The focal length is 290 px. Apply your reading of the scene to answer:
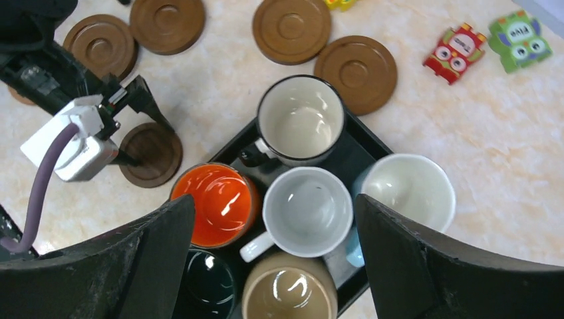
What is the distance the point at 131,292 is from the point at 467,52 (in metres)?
0.43

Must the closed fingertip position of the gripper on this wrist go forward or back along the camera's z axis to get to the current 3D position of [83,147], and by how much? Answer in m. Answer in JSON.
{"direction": "forward", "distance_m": 0.062}

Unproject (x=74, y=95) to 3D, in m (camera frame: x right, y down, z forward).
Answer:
(-0.191, -0.061, 0.262)

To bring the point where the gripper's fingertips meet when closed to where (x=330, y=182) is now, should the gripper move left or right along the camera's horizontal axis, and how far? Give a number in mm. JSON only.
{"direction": "right", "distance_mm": 55}

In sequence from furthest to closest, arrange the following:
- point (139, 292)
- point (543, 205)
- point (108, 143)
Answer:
point (543, 205)
point (108, 143)
point (139, 292)

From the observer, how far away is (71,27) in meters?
0.43

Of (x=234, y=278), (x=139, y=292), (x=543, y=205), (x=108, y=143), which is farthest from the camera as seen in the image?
(x=543, y=205)

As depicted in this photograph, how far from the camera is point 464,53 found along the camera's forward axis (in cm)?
36.2

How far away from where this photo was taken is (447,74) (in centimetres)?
36.8

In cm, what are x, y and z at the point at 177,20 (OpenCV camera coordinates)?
(-15.1, -20.3, 40.9)

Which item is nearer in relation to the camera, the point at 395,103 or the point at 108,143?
the point at 108,143

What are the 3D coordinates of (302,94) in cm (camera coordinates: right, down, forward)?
(2.1, -6.9, 29.9)

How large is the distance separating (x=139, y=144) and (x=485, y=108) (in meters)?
0.46

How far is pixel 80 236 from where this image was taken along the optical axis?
38.6 cm

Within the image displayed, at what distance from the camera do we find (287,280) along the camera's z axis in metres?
0.32

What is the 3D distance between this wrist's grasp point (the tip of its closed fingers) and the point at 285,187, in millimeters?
168

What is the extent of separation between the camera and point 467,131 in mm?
368

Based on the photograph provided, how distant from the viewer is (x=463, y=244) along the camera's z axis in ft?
0.28

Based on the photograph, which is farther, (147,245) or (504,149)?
(504,149)

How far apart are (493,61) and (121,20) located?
521 millimetres

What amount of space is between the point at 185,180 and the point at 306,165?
127 mm

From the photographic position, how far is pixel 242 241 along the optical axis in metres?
0.34

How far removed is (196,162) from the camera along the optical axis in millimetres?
388

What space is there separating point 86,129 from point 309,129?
19.7 centimetres

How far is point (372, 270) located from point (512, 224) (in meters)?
0.34

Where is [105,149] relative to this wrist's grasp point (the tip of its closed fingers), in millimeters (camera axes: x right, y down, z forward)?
(-130, -29, 67)
